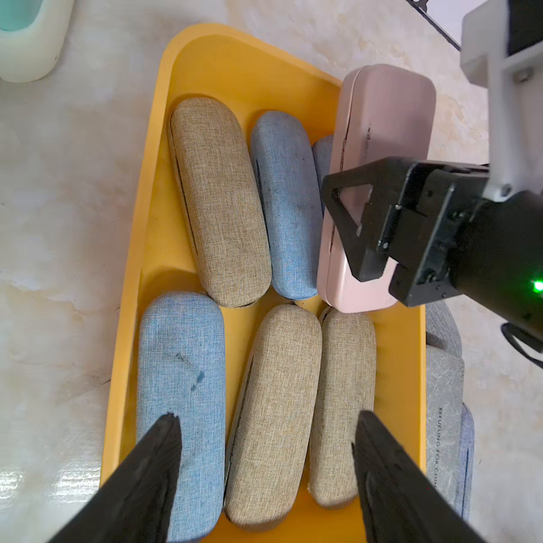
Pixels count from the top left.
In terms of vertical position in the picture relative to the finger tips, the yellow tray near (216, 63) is further up.
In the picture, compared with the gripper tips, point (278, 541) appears lower.
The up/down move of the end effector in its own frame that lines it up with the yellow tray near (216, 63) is 11.0 cm up.
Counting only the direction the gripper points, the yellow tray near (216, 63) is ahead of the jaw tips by 20.8 cm.
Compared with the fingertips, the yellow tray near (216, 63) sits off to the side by 3.5 cm left.
